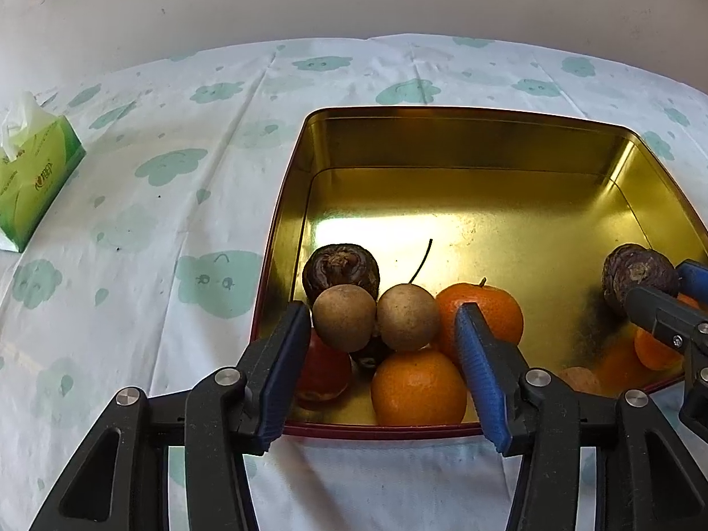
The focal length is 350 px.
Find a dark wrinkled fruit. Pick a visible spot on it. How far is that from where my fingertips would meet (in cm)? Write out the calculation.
Where the fingertips would meet: pixel (381, 309), depth ≈ 13.1 cm
Dark wrinkled fruit: pixel (340, 269), depth ≈ 15.7 cm
Forward = object depth - fingertip depth = 15.7 - 13.1 = 2.6 cm
Right of the fingertips ≈ -1.8 cm
Down from the fingertips ≈ -1.2 cm
Straight-line distance = sqrt(forward^2 + right^2 + down^2) = sqrt(2.6^2 + (-1.8)^2 + (-1.2)^2) = 3.4 cm
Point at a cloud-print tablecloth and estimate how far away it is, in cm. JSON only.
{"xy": [150, 173], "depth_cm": 24.4}
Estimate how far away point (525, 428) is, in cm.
6.2
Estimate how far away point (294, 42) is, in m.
0.418
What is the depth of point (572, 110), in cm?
31.7
